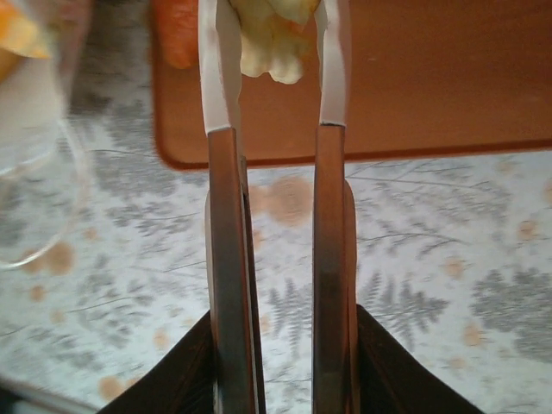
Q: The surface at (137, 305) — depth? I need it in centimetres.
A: Maybe 35.8 centimetres.
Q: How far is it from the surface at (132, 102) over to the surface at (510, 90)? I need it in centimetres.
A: About 35.2 centimetres.
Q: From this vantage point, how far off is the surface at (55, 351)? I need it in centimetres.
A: Somewhere near 38.7 centimetres.
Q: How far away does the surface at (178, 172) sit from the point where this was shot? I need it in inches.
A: 13.5 inches from the camera.
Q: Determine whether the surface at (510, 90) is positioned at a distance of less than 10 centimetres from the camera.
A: no
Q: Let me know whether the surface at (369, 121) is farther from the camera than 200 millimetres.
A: yes
